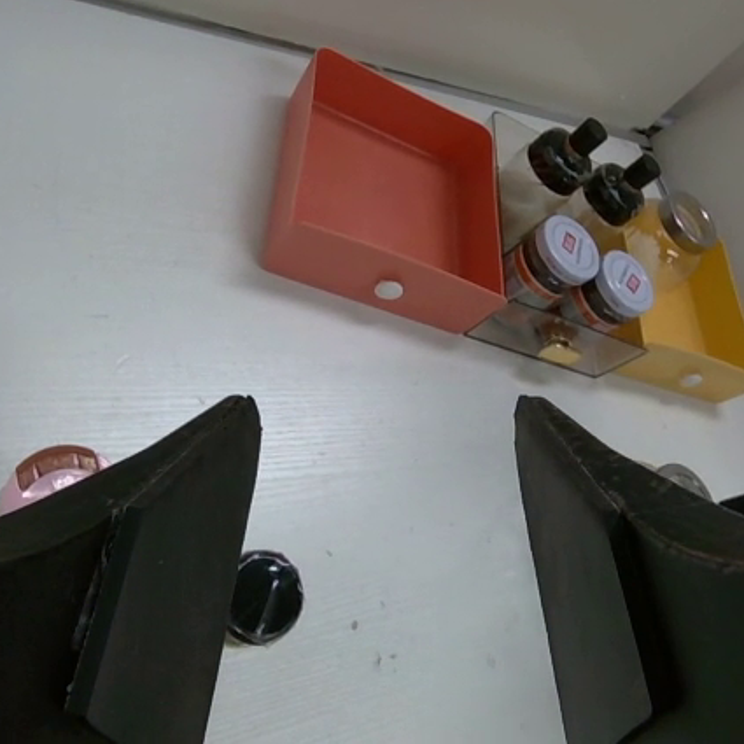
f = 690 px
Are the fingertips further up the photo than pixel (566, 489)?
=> Yes.
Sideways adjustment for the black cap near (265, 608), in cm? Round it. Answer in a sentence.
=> Relative to the jaws, the side-to-side position of the black cap near (265, 608) is 6 cm to the left.
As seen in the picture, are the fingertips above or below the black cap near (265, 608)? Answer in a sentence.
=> In the picture, the fingertips are above the black cap near (265, 608).
